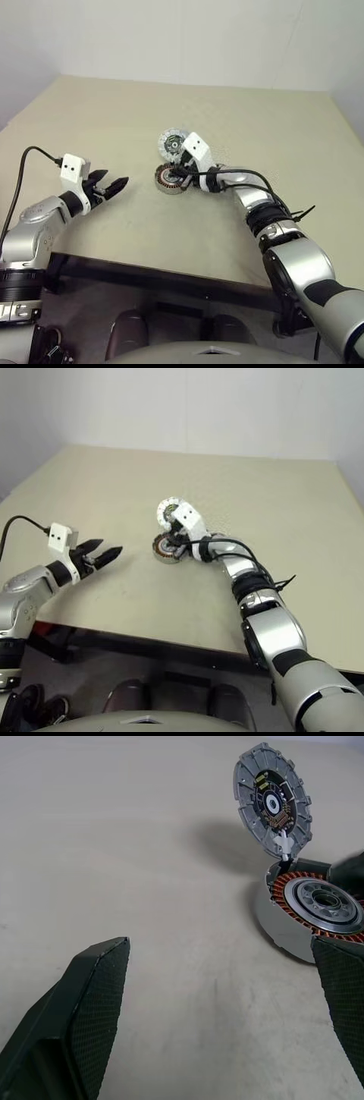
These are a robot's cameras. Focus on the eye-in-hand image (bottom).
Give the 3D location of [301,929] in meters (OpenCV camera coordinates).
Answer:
(0.059, 0.006, 0.145)

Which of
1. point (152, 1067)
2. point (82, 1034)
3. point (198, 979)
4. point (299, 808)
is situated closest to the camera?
point (82, 1034)

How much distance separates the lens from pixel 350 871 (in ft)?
0.603

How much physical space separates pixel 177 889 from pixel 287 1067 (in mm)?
113

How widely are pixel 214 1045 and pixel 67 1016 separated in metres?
0.075

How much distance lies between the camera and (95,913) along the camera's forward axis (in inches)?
6.28

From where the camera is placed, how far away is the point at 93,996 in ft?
0.227

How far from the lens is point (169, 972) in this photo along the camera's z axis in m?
0.141

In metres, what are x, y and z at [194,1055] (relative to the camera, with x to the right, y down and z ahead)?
(0.005, 0.053, 0.114)

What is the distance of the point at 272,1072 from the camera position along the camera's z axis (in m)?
0.112

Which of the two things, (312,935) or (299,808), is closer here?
(312,935)

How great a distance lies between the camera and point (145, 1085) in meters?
0.100

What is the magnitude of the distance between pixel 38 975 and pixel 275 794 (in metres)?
0.173

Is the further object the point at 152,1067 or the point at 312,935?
the point at 312,935

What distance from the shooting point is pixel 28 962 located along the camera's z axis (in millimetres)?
131

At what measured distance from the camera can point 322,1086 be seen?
11.0 cm

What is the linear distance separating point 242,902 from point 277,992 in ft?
0.208

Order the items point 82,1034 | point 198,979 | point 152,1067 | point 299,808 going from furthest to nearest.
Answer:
point 299,808
point 198,979
point 152,1067
point 82,1034

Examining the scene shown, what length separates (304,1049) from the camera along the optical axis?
12.1 centimetres

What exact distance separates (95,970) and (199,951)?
88mm

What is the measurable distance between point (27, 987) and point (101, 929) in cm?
4.4

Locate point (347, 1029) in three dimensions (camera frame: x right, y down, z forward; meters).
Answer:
(0.045, 0.030, 0.079)

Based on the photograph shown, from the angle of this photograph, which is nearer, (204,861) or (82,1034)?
(82,1034)
